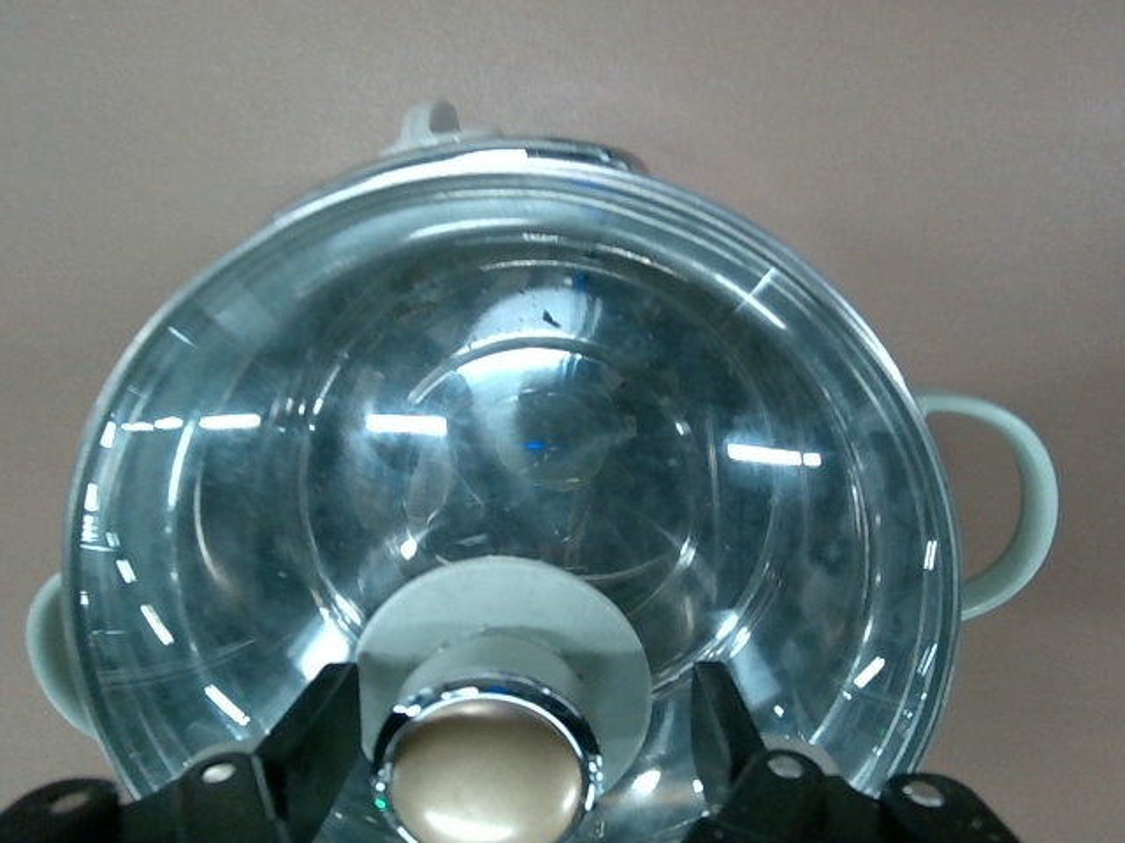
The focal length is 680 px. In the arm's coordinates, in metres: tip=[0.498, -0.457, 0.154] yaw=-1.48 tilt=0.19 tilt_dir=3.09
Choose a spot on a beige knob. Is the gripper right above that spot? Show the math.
Beige knob: pixel (487, 780)
Spot straight below the gripper: (525, 686)
Offset right in the picture ≈ -0.005 m
Offset up in the picture ≈ 0.004 m
Picture right, in the arm's axes = (cos(yaw), sin(yaw)) = (cos(-1.48), sin(-1.48)) = (0.091, -0.996)
Picture up, in the arm's axes = (-sin(yaw), cos(yaw)) = (0.996, 0.091)
Move = offset right × picture right + offset up × picture up = -0.005 × (0.091, -0.996) + 0.004 × (0.996, 0.091) = (0.004, 0.005) m
New position = tip + move = (0.498, -0.457) + (0.004, 0.005) = (0.502, -0.452) m
Distance to move = √(0.004² + 0.005²) = 0.006 m
Lined up (within 0.02 m)? 0.006 < 0.02, so yes
